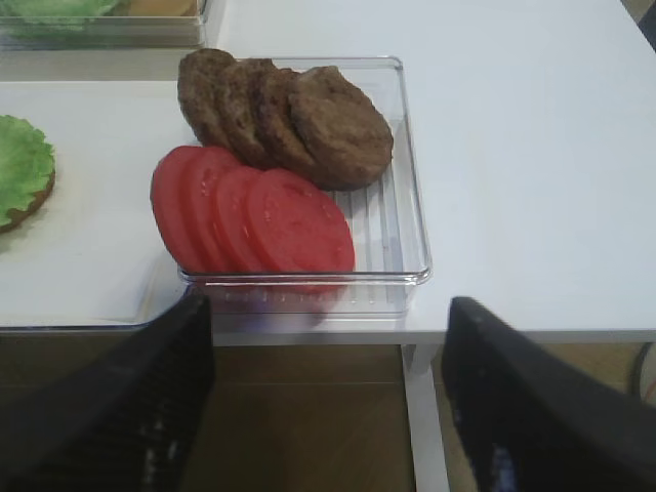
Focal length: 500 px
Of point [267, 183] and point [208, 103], point [208, 103] is higher.
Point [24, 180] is 0.022m above the table.
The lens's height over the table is 0.269m.
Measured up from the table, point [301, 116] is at 0.062m.
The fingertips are 0.156m off the table.
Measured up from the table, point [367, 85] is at 0.032m.
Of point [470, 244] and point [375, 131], point [470, 244] is lower.
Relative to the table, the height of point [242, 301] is 0.020m.
